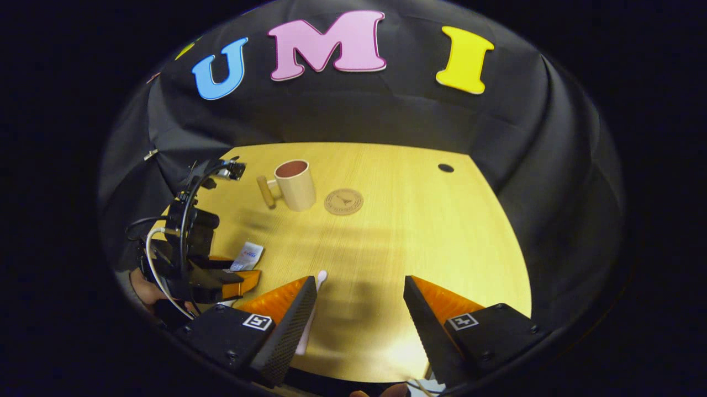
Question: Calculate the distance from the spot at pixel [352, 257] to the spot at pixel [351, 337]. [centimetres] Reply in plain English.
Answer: In the real scene, the spot at pixel [352, 257] and the spot at pixel [351, 337] are separated by 15.3 centimetres, point to point.

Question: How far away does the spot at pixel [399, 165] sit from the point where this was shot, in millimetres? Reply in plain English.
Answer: The camera sees the spot at pixel [399, 165] at a depth of 519 millimetres.

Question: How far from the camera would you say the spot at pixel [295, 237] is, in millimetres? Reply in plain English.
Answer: The camera sees the spot at pixel [295, 237] at a depth of 324 millimetres.

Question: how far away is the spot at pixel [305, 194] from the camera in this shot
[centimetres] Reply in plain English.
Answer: The spot at pixel [305, 194] sits 36.6 centimetres from the camera.

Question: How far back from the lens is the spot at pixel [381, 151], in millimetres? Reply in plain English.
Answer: Measured from the camera, the spot at pixel [381, 151] is 604 millimetres away.

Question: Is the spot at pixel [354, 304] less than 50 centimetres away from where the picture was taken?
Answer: yes

